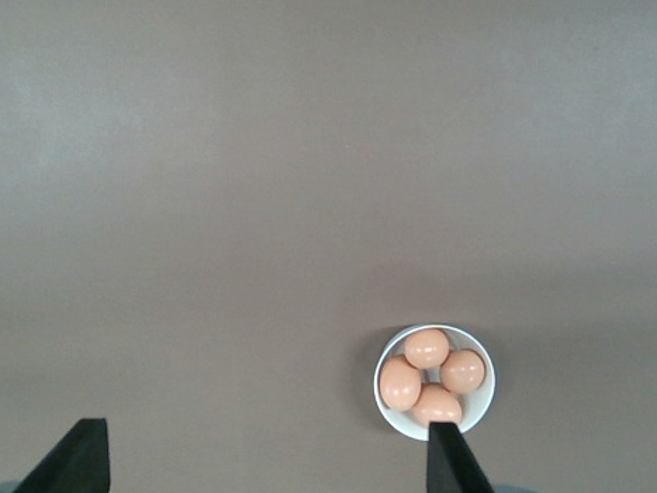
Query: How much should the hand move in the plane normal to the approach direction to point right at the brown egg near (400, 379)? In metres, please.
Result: right: 0.103 m, down: 0.122 m
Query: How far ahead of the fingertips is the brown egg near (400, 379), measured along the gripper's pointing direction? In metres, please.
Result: 0.351 m
